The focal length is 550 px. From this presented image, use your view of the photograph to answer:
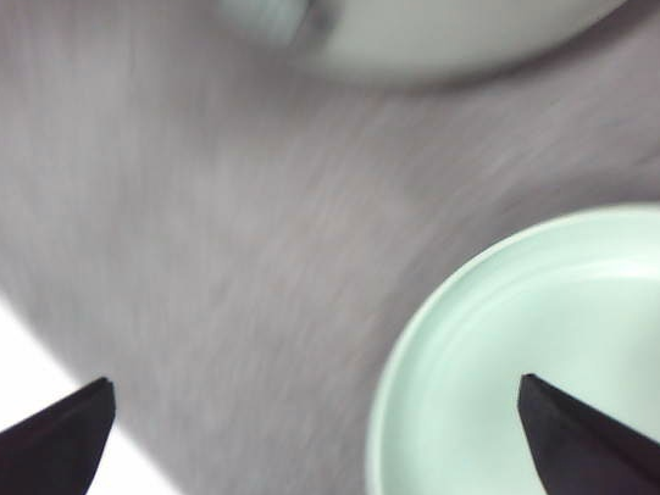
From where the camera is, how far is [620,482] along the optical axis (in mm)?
80

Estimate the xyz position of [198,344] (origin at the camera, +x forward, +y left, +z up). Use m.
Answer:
(0.282, 0.068, -0.050)

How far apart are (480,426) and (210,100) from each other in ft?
0.729

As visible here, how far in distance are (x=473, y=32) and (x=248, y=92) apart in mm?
137

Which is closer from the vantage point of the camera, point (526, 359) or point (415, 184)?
point (526, 359)

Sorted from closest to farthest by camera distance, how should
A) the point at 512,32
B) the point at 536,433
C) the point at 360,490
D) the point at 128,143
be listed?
the point at 536,433
the point at 512,32
the point at 360,490
the point at 128,143

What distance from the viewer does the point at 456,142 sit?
0.277 metres

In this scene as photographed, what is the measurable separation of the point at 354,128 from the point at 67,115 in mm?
179

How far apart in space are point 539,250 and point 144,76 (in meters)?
0.243

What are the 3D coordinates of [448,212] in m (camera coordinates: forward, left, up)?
(0.269, -0.057, 0.017)

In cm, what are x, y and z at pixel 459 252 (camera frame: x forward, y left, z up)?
(26.3, -6.1, -0.3)

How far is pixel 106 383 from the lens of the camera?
10.2cm

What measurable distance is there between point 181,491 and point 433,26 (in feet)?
0.779

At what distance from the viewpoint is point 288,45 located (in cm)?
23.5

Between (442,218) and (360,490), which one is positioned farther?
(442,218)

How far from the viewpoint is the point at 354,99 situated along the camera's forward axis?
29.5 cm

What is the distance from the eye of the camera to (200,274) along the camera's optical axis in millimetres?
291

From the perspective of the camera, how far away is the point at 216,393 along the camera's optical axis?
0.273 metres

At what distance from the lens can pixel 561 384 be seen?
0.234 metres

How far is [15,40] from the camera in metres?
0.360

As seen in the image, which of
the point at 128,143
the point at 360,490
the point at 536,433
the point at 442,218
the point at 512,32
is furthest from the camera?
the point at 128,143

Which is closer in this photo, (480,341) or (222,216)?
(480,341)

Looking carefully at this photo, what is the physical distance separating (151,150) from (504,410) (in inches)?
9.09
